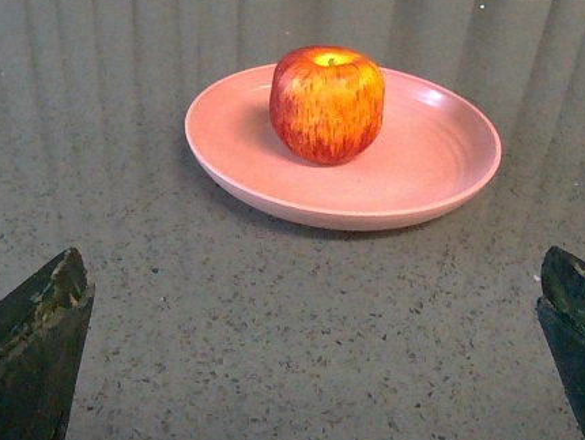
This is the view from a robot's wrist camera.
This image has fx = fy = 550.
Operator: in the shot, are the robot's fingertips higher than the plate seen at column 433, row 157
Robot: No.
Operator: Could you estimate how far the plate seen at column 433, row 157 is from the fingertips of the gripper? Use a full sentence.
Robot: The separation between the fingertips and the plate measures 26.7 centimetres.
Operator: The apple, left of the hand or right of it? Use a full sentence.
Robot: Aligning the TCP with the apple requires a shift to the right.
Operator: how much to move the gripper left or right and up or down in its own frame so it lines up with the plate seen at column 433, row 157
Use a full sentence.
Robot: The sideways and vertical offset from the gripper's axis to the plate seen at column 433, row 157 is 10.5 centimetres to the right and 11.3 centimetres down.
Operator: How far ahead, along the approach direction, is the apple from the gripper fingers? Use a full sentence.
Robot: The approach depth from the fingertips to the apple is about 20.2 centimetres.
